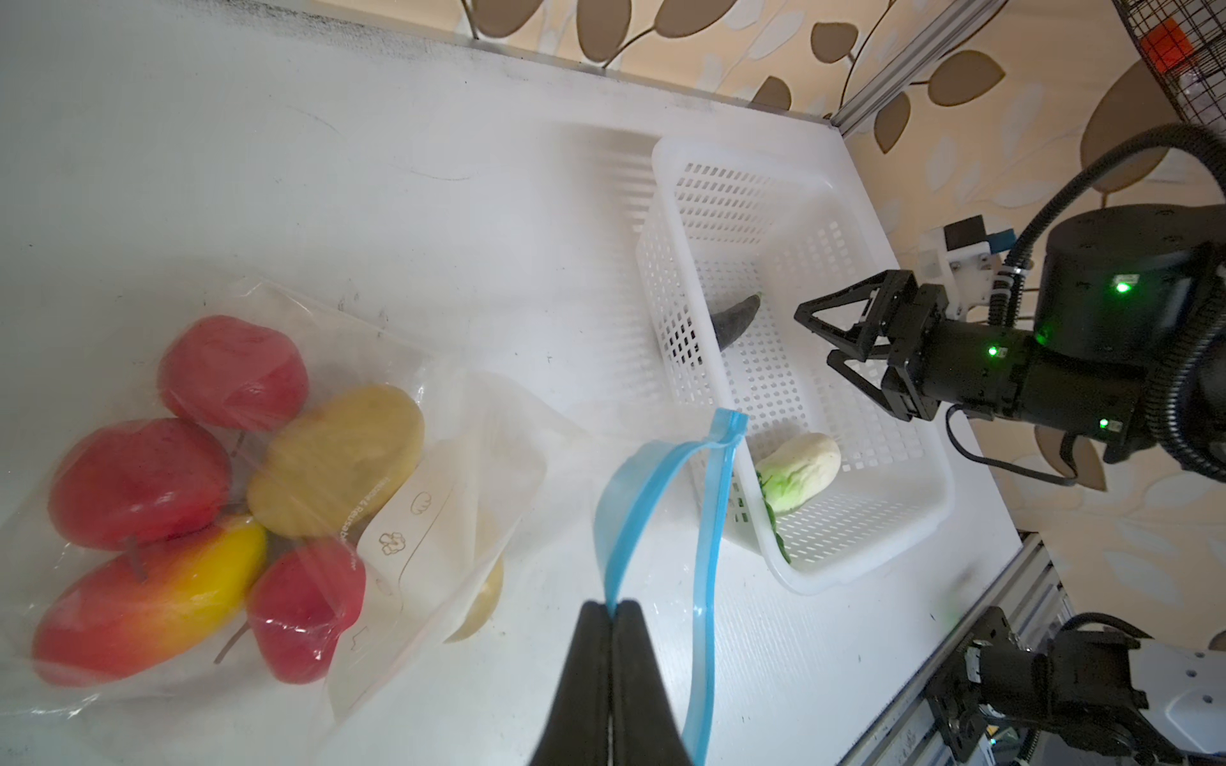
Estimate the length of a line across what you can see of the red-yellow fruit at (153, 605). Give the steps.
Actual size ≈ 4.6 cm
Edges: (129, 552), (177, 655)
Size in pixels = √((177 - 129)² + (655 - 552)²) = 114 px
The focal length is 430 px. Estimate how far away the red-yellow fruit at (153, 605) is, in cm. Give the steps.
Depth = focal length × actual size / size in pixels = 430 × 4.6 / 114 = 17.4 cm
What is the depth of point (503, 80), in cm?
43.0
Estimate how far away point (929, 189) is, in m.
0.72
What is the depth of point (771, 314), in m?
0.51
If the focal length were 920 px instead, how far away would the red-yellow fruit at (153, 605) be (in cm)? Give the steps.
Depth = focal length × actual size / size in pixels = 920 × 4.6 / 114 = 37.1 cm
